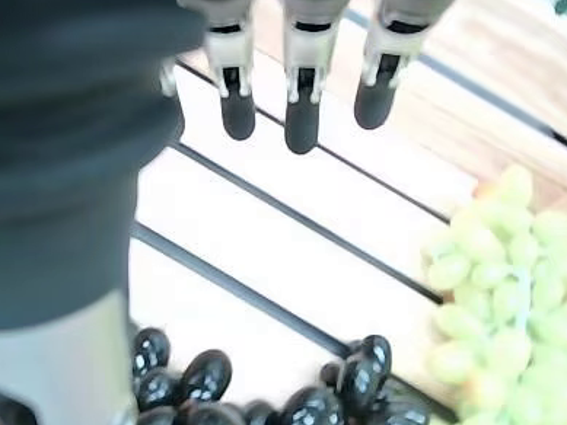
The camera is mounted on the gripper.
1. Which has the lower depth value, the spot at [145, 198] or the spot at [242, 104]?
A. the spot at [145, 198]
B. the spot at [242, 104]
B
2. Which has the lower depth value, the spot at [302, 136] or the spot at [150, 194]?
A. the spot at [150, 194]
B. the spot at [302, 136]
B
3. Which has the lower depth value, the spot at [231, 54] or the spot at [196, 376]?
A. the spot at [231, 54]
B. the spot at [196, 376]
A
4. How far does the camera sit from the spot at [449, 307]?
A. 61 cm
B. 31 cm
B
